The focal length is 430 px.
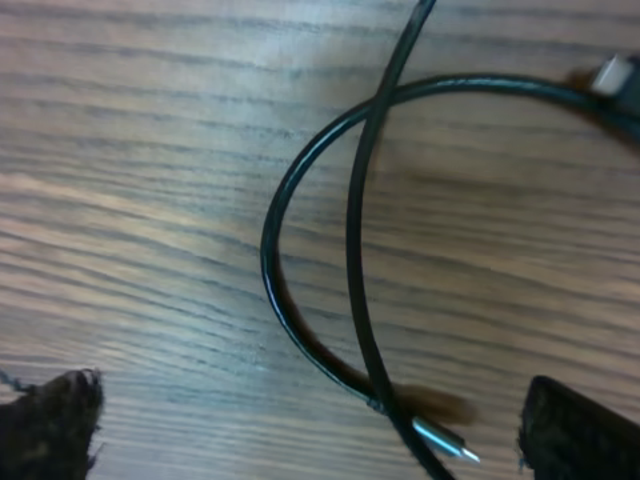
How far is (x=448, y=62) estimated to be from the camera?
4.83 inches

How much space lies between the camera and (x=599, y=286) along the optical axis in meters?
0.141

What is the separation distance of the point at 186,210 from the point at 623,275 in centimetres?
14.4

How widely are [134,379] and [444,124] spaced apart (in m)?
0.147

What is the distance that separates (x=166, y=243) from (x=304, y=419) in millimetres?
86

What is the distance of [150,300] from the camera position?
15.6 centimetres

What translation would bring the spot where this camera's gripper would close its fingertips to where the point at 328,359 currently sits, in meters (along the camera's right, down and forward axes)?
(0.004, 0.009, 0.063)

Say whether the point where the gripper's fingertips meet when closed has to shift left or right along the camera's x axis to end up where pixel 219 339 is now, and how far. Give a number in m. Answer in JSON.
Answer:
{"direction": "left", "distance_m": 0.036}

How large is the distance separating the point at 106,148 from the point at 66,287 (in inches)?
2.21

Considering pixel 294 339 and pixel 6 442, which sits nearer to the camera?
pixel 6 442

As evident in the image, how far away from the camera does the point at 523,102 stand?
0.410 ft

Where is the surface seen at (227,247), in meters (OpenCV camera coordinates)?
(-0.032, 0.002, 0.147)

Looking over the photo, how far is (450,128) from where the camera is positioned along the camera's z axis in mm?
129

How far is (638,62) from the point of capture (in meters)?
0.119

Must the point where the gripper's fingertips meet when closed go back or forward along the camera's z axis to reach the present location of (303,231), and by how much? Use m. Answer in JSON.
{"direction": "forward", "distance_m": 0.048}

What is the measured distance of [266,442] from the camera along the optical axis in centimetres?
17.4

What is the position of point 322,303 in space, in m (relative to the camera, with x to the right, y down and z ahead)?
(0.001, 0.022, 0.151)

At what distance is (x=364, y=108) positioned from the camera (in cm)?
12.8

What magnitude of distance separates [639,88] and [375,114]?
7.4 cm

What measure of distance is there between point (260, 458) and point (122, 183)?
12.1cm

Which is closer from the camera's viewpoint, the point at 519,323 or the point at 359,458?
the point at 519,323

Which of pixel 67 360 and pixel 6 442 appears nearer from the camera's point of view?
pixel 6 442

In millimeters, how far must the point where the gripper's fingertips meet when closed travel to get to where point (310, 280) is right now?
58

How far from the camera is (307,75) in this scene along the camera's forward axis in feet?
0.416

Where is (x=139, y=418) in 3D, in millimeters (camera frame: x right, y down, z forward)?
(-74, 73, 176)

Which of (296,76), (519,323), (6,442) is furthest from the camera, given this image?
(519,323)

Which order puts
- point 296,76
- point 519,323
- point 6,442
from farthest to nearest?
1. point 519,323
2. point 296,76
3. point 6,442
